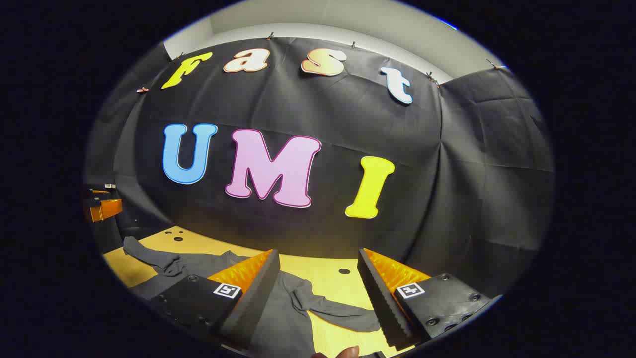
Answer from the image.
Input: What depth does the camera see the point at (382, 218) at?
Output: The camera is 27.9 inches from the point at (382, 218).
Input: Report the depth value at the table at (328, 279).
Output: Depth: 21.6 inches.
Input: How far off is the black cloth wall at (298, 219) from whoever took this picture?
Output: Around 26.0 inches.
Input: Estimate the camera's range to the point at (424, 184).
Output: Around 27.8 inches.
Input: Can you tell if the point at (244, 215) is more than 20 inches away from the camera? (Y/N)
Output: Y
